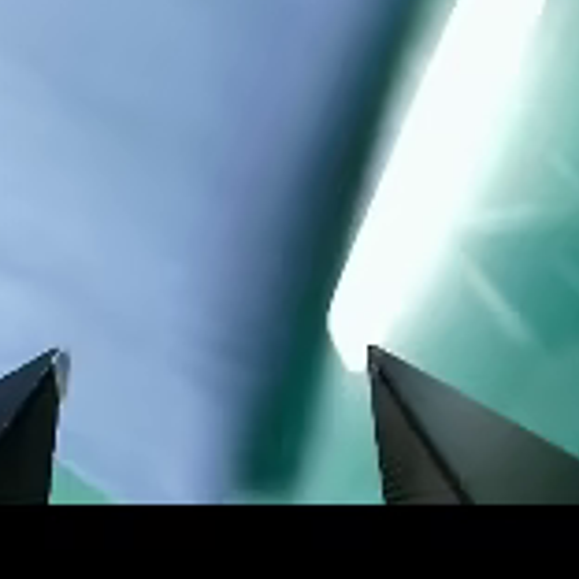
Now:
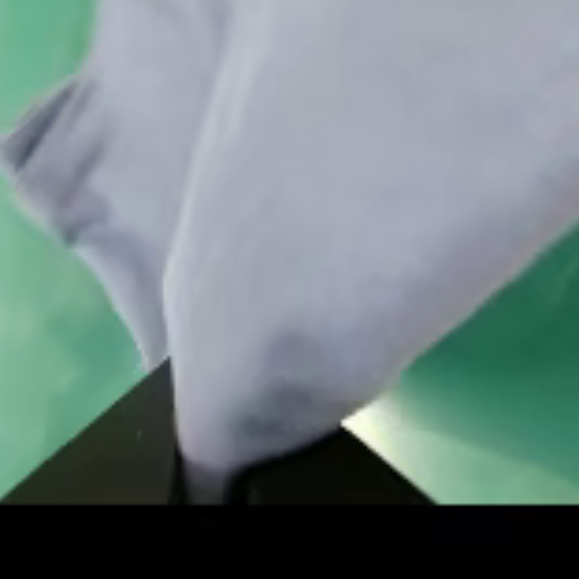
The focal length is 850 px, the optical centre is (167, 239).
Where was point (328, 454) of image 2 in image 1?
on the gripper
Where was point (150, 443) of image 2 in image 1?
on the gripper
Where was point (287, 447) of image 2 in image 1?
on the gripper
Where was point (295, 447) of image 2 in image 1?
on the gripper
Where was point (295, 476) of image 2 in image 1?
on the gripper
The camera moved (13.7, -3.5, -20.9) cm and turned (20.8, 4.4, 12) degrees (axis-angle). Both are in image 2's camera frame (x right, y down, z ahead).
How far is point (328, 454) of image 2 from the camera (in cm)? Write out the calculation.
In image 1: it moves with the camera, so can't triangulate
Depth: about 11.6 cm
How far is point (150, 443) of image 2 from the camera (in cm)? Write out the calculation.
In image 1: it moves with the camera, so can't triangulate
Depth: about 12.1 cm
